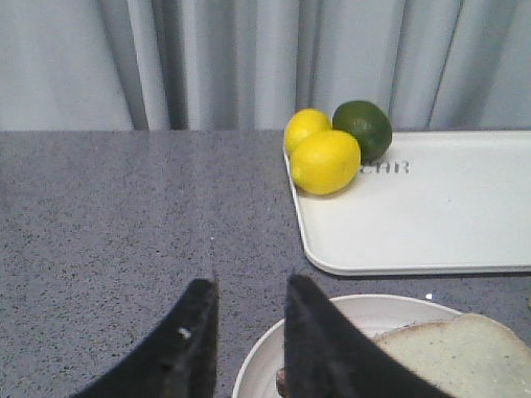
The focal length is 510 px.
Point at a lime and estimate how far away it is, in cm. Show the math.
Position in the image: (360, 119)
Edge pixels: (344, 103), (385, 151)
Size in the image = √((385 - 344)² + (151 - 103)²) = 63 px
True size ≈ 7.3 cm
Distance from the camera = focal length · true size / size in the image = 510 · 7.3 / 63 = 59.1 cm
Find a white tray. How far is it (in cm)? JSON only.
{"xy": [458, 201], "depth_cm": 53.4}
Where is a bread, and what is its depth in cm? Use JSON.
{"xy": [469, 355], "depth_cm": 28.7}
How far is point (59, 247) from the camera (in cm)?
47.5
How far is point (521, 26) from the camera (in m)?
0.676
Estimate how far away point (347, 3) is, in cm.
63.6
